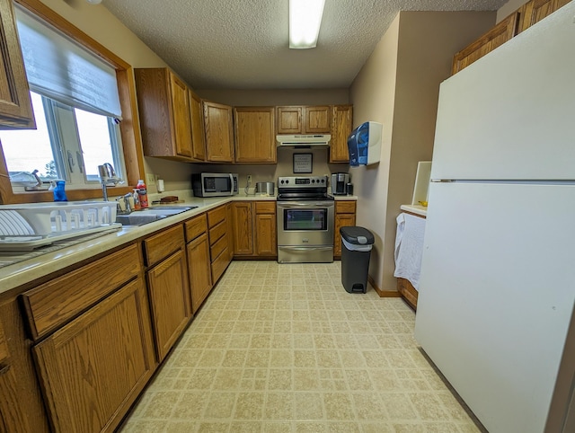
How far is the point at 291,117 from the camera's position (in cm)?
303

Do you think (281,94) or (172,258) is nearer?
(172,258)

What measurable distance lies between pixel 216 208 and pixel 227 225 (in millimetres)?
491

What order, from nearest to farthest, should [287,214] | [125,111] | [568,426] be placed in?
[568,426], [125,111], [287,214]

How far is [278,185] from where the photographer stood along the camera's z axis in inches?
129

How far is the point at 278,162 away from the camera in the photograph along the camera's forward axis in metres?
3.41

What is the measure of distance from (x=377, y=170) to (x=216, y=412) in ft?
7.21

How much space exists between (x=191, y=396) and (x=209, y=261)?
1.08 meters

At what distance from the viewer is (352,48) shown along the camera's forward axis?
2.18 m

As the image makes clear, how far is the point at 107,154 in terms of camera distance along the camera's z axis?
5.79 feet

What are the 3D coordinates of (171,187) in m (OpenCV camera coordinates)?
(-1.40, -0.35, 2.57)

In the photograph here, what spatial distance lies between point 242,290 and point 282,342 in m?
0.84

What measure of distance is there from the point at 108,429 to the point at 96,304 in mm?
526

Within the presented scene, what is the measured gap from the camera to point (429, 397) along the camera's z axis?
43.4 inches

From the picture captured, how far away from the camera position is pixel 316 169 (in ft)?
11.2

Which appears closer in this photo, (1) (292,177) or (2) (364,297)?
(2) (364,297)

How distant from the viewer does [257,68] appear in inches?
102

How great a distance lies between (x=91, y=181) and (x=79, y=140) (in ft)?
0.95

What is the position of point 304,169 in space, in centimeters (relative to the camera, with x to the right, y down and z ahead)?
(27, -75, 341)

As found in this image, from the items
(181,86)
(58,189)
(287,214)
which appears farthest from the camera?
(287,214)

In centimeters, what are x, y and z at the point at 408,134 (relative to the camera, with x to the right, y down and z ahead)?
(103, -70, 182)

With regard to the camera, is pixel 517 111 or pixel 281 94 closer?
pixel 517 111

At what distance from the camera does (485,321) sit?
0.90 meters
